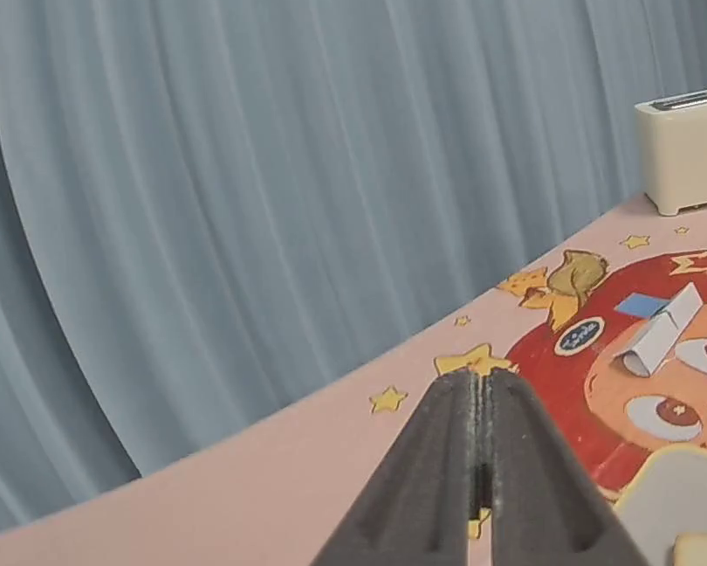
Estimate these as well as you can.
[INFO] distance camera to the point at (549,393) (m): 0.376
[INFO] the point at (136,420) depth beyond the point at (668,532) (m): 0.653
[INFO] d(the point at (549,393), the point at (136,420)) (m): 0.780
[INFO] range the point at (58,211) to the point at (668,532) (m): 0.901
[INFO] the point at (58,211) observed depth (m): 0.749
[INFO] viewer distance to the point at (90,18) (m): 0.688
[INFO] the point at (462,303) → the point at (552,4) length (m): 0.930
